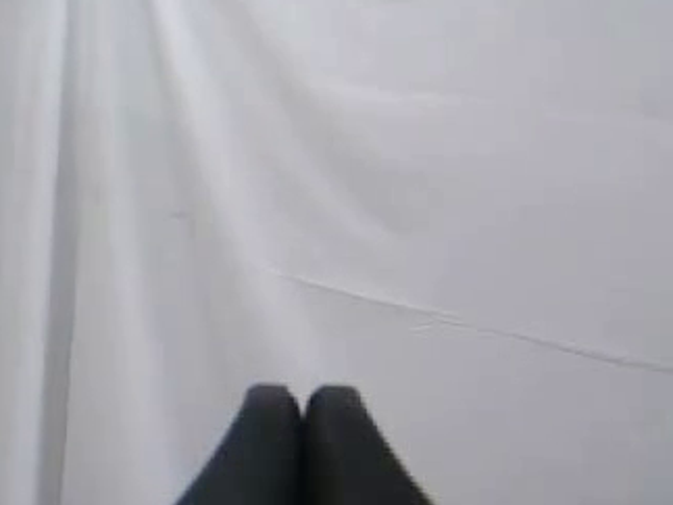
Q: Need depth of the white curtain at pixel <486, 159> from the camera.
(A) 0.36 meters
(B) 1.18 meters
(C) 0.79 meters
(D) 0.53 meters
A: B
Q: The white curtain at pixel <486, 159> from pixel <328, 215>, distance?
(A) 0.13 meters
(B) 0.20 meters
A: B
Q: Depth reading at pixel <86, 472>?
(A) 2.28 meters
(B) 1.24 meters
A: B
Q: How far is pixel <134, 193> from me, looking through this camera?
(A) 2.55 meters
(B) 1.24 meters
A: B
Q: What is the distance between pixel <428, 88> and pixel <128, 301>, measured point to point?
(A) 0.90 meters
(B) 0.44 meters
A: B
Q: Pixel <53, 474> and pixel <86, 472>: distance?
(A) 0.02 meters
(B) 0.05 meters
A: B
